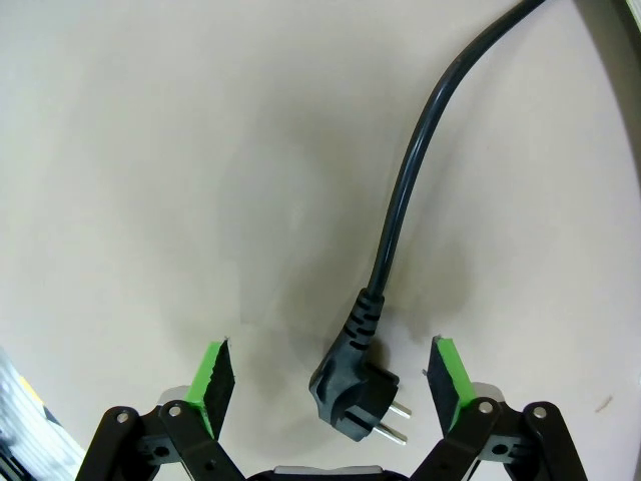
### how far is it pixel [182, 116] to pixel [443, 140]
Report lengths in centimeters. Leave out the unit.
10.9

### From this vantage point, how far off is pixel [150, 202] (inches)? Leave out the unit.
5.9

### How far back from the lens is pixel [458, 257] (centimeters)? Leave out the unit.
15.4

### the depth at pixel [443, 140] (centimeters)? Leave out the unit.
14.0

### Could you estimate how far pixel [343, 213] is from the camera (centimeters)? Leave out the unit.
15.0

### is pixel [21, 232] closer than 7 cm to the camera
No.

